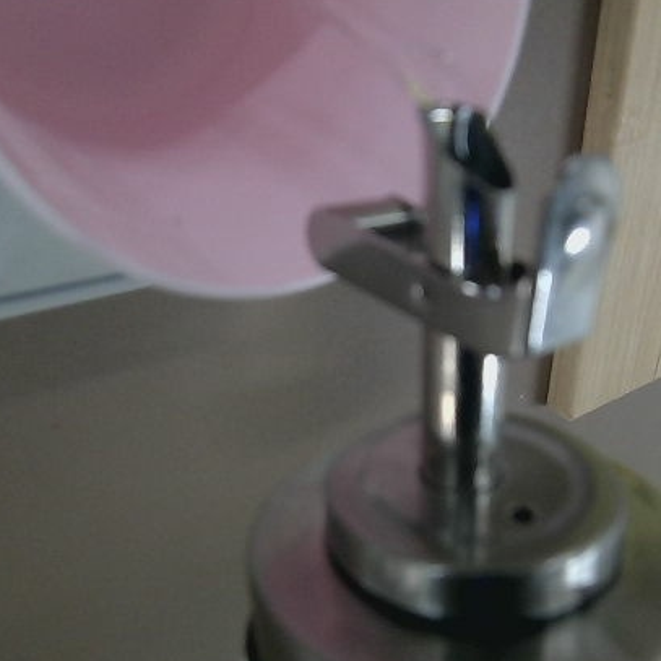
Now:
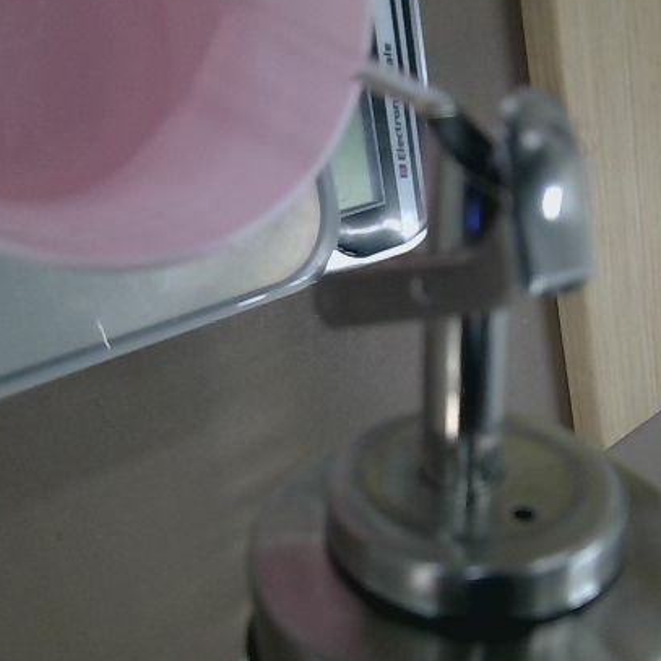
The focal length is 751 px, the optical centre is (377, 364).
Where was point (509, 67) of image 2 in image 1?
[577, 34]
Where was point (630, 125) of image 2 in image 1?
out of view
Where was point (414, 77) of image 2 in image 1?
hidden
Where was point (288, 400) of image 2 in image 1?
[293, 332]
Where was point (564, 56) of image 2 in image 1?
[636, 38]
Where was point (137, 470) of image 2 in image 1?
[138, 378]
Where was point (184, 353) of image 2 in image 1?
hidden
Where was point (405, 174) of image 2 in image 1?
hidden
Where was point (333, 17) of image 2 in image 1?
[473, 62]
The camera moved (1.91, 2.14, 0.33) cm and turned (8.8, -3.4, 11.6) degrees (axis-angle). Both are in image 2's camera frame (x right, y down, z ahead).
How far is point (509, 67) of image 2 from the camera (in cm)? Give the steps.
In image 1: (577, 34)
Lens distortion: small
Corrected for the turn = (577, 34) rotated by (-8.8, 3.4, -11.6) degrees = (556, 124)
Disparity in y = 124 - 67 = 57 px
Pixels from centre = 124 - 364 = -240 px
Depth = (focal length × move down - pixels from centre × move ahead) / disparity = (751 × 2.14 - (-240) × 0.33) / 57 = (1607.14 - (-79.2)) / 57 = 1686.34 / 57 = 29.6 cm
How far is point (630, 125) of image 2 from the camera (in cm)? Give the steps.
In image 1: out of view, so can't triangulate
Depth by eye ≈ 31.5 cm
